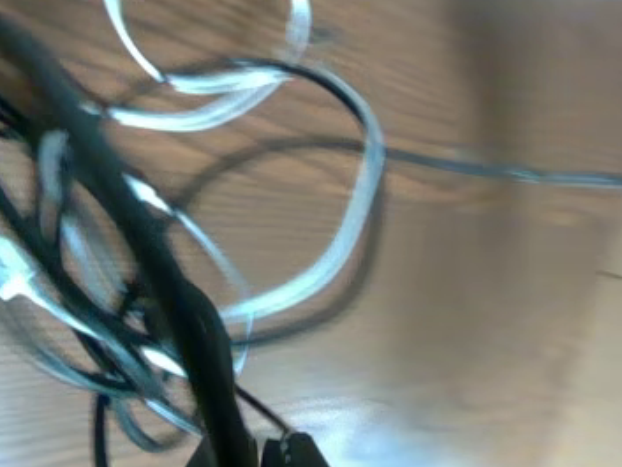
Please report the distance between the lens and point (277, 409). Use inches. Roughly is fine. Say it as you would aloud. Answer: fifteen inches
How much more remote from the camera is point (580, 381) than point (513, 124) in inches? Roughly is fine. Say it as you would aloud. Answer: fourteen inches
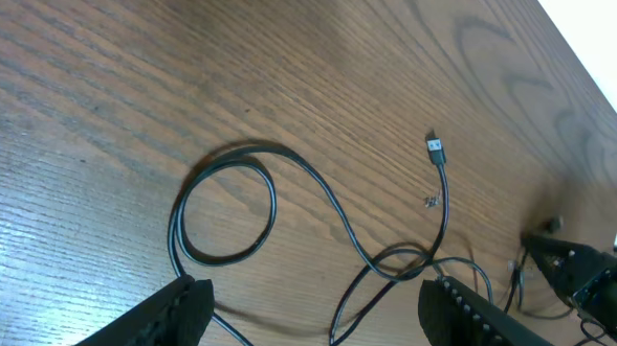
Please report the distance between the lens and point (506, 138). Use inches. Roughly is fine. Say it as you would aloud. Answer: sixteen inches
How much more remote from the camera is point (573, 184) than point (229, 9) in inches? Roughly is fine. Say it as you would aloud. Answer: eleven inches
